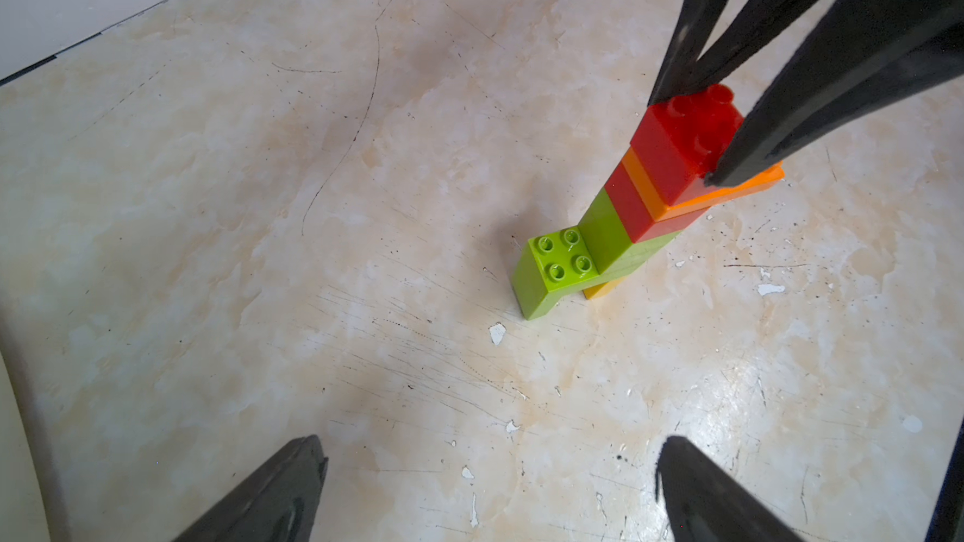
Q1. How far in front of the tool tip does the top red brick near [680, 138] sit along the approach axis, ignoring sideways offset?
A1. roughly 2.9in

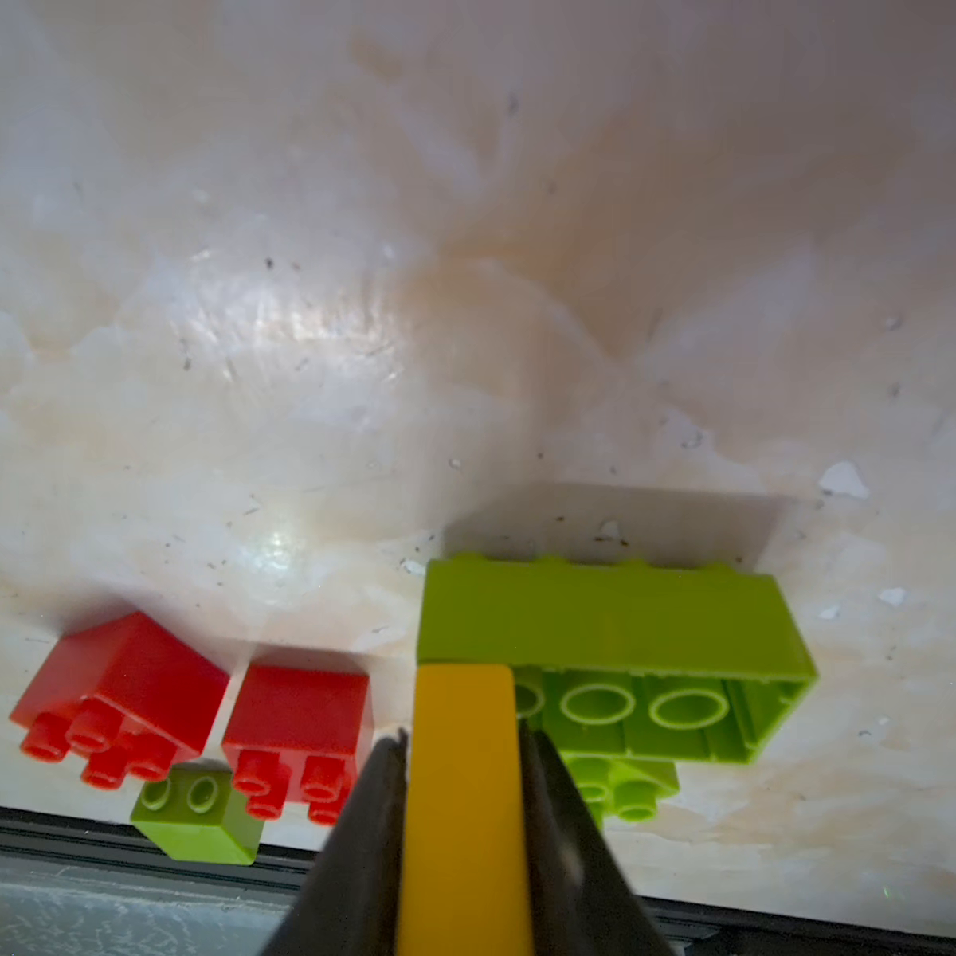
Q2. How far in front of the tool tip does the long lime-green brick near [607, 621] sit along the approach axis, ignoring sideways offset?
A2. roughly 0.3in

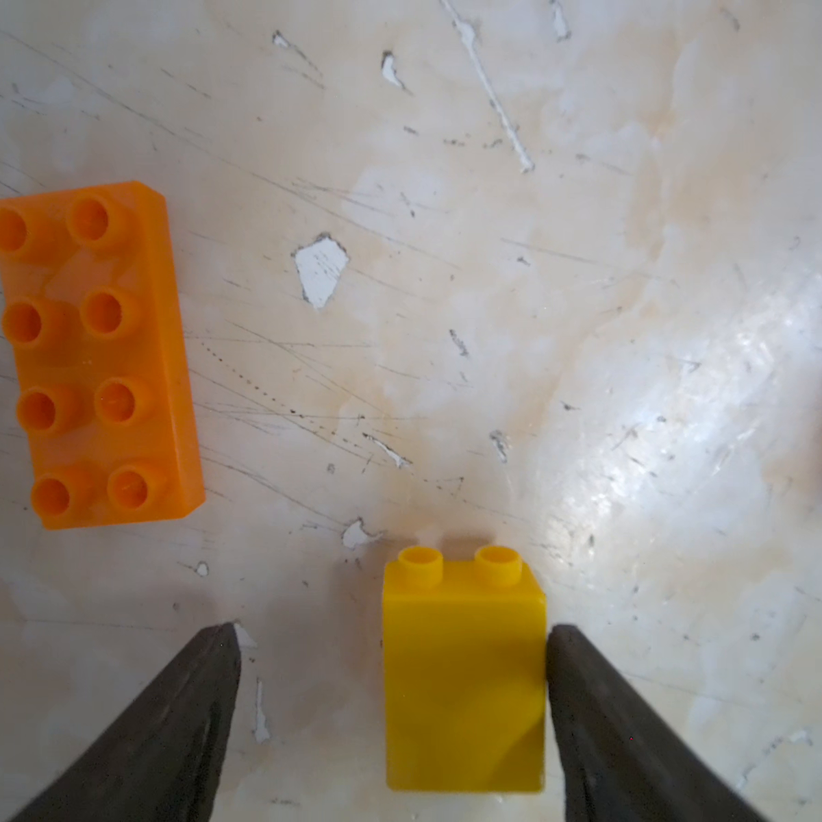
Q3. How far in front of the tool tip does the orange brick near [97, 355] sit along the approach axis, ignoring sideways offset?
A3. roughly 0.9in

